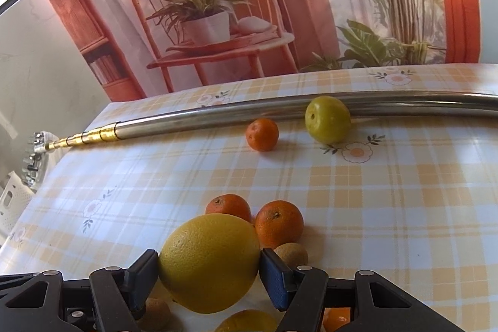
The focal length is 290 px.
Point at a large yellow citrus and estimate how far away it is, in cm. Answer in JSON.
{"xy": [210, 268], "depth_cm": 11.8}
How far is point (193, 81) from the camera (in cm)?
84.0
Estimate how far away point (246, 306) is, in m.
0.186
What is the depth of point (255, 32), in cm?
64.2
